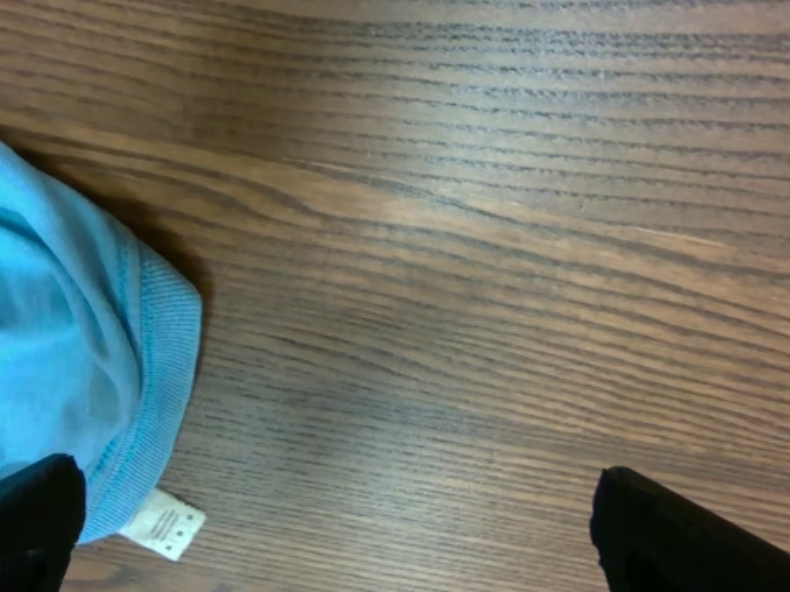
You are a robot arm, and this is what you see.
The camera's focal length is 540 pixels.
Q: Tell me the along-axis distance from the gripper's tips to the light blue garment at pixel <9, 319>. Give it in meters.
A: 0.074 meters
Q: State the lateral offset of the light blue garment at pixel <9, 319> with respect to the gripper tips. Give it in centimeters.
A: Left: 10.2 centimeters
